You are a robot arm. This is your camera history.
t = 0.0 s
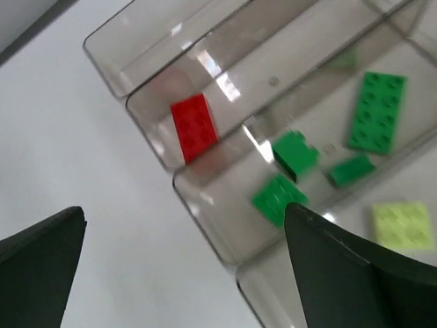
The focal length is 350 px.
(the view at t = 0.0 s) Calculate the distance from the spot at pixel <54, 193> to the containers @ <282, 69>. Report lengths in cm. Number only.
24
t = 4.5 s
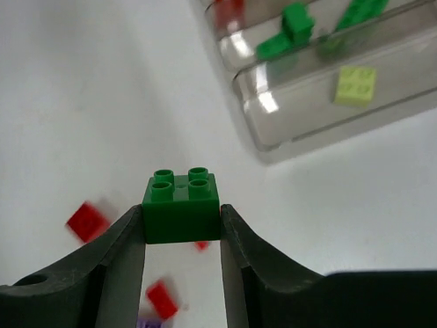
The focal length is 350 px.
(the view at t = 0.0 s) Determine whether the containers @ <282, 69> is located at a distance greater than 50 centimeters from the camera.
No
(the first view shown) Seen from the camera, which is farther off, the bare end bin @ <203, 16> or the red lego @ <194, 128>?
bare end bin
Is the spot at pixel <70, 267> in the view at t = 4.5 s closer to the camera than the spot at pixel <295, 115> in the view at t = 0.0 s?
Yes
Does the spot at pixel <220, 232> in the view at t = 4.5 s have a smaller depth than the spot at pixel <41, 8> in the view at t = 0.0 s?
Yes
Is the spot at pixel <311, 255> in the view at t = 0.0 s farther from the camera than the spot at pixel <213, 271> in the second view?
No
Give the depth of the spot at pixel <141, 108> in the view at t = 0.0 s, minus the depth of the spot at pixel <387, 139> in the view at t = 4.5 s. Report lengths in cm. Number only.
-5
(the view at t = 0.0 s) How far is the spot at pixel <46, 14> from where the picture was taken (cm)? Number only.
48
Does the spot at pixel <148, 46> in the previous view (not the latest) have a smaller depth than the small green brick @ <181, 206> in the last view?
No
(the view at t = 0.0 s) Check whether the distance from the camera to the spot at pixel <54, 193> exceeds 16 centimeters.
Yes
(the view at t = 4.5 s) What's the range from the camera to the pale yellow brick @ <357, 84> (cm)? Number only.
34
